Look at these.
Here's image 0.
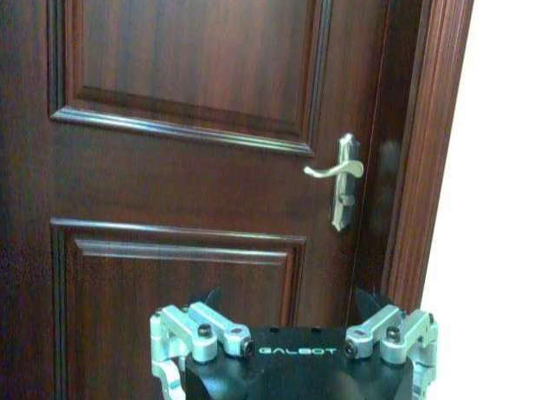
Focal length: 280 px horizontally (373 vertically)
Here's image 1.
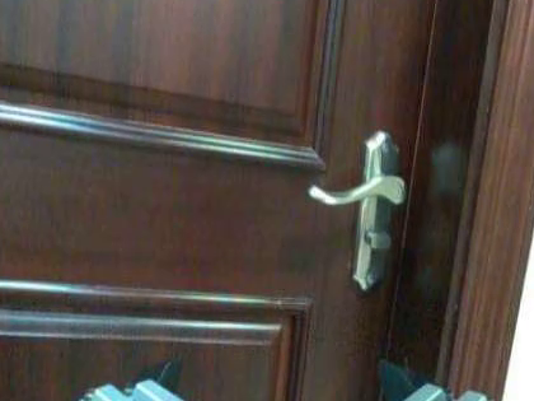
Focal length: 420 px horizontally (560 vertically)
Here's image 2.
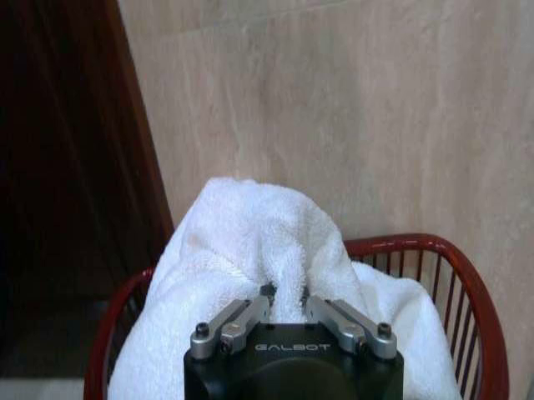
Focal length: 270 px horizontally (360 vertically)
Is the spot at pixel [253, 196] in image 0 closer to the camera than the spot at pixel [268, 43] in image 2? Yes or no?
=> No
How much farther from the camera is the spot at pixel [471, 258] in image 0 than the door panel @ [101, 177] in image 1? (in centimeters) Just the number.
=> 10.6
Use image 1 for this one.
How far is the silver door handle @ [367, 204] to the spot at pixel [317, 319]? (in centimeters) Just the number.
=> 12.7
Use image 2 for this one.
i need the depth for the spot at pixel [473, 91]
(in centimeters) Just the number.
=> 26.0
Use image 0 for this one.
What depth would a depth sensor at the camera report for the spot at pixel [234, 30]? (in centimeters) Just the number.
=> 49.4
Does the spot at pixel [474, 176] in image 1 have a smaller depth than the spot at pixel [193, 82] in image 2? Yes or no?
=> No
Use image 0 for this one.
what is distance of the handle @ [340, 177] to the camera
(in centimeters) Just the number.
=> 55.9
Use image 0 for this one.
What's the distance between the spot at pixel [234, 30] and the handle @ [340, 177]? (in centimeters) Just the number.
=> 28.6
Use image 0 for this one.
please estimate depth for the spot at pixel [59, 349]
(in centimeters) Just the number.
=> 52.4
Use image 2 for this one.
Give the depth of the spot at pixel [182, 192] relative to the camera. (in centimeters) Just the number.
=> 33.5
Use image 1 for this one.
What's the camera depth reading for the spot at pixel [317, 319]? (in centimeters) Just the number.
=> 52.9
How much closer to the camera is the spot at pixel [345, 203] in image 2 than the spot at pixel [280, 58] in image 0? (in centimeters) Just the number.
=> 20.3
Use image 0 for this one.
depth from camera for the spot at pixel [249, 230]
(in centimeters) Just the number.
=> 55.2
